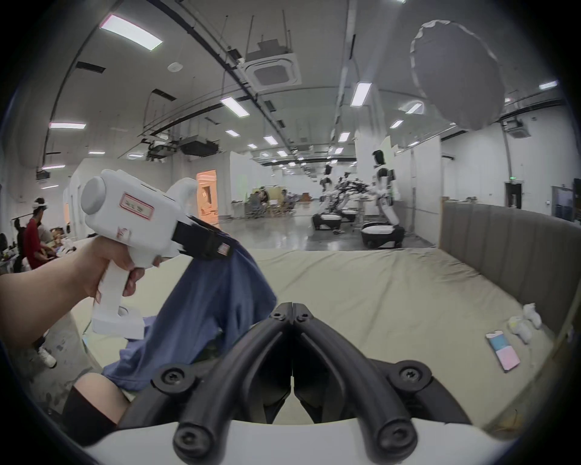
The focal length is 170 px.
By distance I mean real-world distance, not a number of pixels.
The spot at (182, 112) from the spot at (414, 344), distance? about 29.4 ft
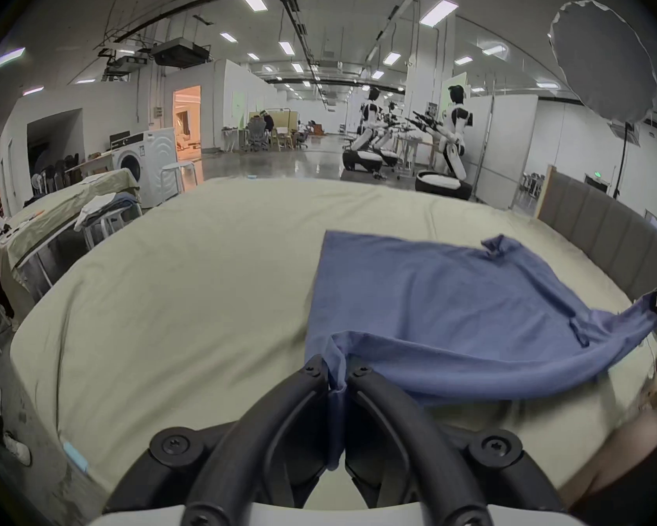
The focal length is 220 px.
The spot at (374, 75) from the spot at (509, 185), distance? about 23.1 ft
